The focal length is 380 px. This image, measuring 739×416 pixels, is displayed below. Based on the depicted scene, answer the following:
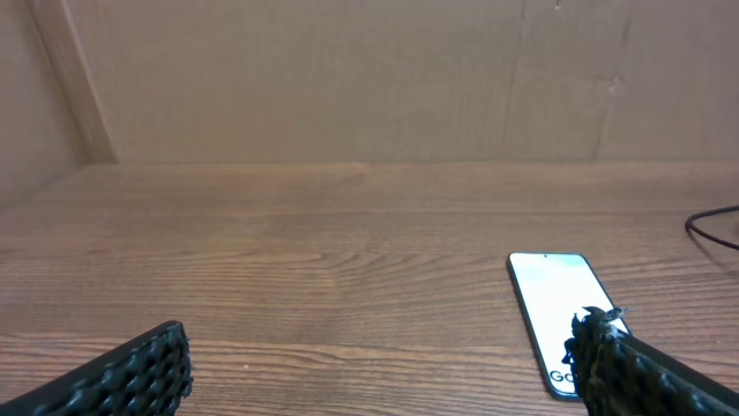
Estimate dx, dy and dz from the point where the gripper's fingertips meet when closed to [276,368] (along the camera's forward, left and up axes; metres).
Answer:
(0.191, 0.071, -0.088)

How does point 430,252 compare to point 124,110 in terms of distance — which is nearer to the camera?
point 430,252

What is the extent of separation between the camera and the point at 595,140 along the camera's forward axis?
0.585 meters

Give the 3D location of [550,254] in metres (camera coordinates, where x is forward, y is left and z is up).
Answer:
(0.378, -0.182, -0.047)

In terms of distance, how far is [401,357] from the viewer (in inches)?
11.41

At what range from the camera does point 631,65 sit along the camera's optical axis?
1.743 ft

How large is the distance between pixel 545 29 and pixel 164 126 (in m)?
0.610

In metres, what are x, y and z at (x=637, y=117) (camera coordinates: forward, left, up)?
(0.565, -0.406, 0.139)

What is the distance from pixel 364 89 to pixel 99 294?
425 mm

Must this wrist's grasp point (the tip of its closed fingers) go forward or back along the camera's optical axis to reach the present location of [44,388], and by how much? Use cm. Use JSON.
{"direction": "back", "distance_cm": 3.2}

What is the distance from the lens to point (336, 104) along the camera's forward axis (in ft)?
1.931

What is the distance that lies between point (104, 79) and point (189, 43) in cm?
16.4

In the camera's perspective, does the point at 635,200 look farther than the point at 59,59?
No

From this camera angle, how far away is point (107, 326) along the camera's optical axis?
33.0cm

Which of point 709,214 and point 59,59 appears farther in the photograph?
point 59,59

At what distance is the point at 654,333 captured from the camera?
300mm

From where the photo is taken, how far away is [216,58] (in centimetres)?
56.8

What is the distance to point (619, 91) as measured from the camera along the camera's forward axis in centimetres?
55.0

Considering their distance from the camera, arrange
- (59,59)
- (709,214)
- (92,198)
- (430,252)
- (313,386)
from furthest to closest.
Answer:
(59,59), (92,198), (709,214), (430,252), (313,386)

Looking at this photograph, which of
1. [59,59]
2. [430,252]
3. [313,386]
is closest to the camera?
[313,386]

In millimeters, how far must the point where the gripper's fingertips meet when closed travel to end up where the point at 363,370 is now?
206

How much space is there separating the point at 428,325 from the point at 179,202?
39.6 cm

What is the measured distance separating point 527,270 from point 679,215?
0.243m

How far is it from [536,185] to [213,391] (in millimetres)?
464

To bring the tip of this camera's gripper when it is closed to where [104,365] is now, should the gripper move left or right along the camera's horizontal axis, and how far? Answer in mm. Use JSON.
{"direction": "left", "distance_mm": 49}

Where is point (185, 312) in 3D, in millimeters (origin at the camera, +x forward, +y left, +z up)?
(340, 169, -95)

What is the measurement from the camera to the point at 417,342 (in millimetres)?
301
